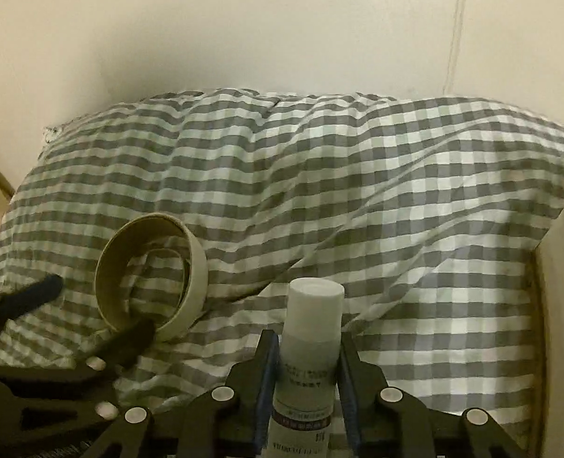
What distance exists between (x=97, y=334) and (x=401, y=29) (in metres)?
0.353

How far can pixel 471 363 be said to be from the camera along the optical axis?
4.53 inches

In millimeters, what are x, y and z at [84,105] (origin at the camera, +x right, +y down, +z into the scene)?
(-273, -178, 305)

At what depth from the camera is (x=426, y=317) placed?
13.7cm

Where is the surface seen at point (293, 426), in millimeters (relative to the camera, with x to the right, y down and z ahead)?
(3, 78, 97)

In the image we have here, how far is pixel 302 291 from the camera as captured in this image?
0.098 m

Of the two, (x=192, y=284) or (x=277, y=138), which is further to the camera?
(x=277, y=138)

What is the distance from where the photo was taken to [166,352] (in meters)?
0.161

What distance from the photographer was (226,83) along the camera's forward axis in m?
0.277

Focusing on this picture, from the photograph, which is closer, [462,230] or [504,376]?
[504,376]

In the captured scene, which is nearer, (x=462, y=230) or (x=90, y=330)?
(x=462, y=230)

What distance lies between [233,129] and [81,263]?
0.527ft

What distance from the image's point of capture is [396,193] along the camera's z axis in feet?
0.577

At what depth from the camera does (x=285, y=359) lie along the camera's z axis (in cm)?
9.8

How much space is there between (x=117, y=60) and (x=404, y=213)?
0.342 metres

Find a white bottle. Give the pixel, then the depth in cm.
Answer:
(310, 354), 9.4 cm

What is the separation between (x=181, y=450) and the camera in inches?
1.97

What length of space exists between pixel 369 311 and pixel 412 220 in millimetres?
64
